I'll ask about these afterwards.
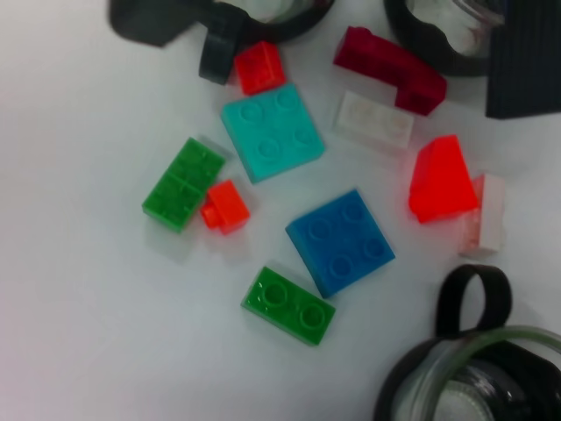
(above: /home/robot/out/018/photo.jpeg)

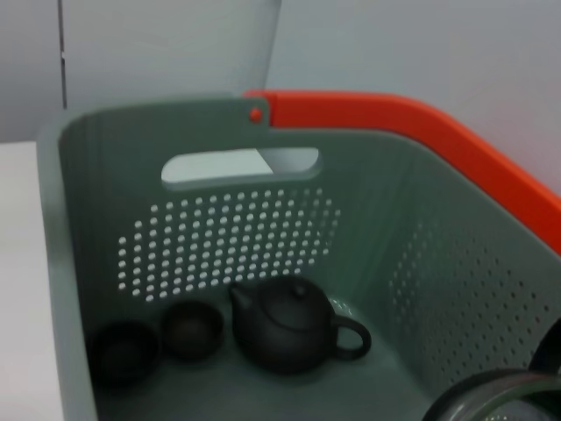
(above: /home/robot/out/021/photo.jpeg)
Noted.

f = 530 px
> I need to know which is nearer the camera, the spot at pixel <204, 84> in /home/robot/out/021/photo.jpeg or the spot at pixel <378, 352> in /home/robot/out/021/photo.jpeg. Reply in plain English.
That's the spot at pixel <378, 352> in /home/robot/out/021/photo.jpeg.
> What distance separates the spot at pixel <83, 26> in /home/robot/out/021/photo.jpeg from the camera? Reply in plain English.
About 0.585 m from the camera.
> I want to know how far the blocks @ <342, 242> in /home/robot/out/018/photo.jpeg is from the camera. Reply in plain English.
Depth: 0.205 m.
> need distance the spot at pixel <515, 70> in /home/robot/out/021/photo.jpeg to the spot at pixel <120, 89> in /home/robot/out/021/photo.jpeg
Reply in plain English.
Best guess: 0.466 m.
